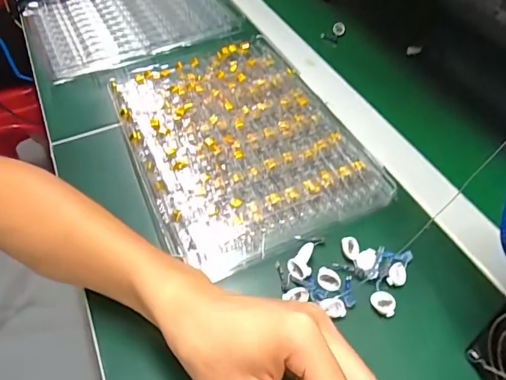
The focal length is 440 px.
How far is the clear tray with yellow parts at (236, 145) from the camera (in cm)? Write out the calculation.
Opposite edges: (166, 246), (372, 155)
True size ≈ 22.7 cm
Apparent size = √((372 − 166)² + (246 − 155)²) = 225 px
Depth = focal length × true size / apparent size = 440 × 22.7 / 225 = 44.4 cm
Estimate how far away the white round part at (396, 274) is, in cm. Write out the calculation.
Opposite edges: (396, 262), (396, 286)
True size ≈ 1.9 cm
Apparent size = 286 − 262 = 24 px
Depth = focal length × true size / apparent size = 440 × 1.9 / 24 = 34.8 cm
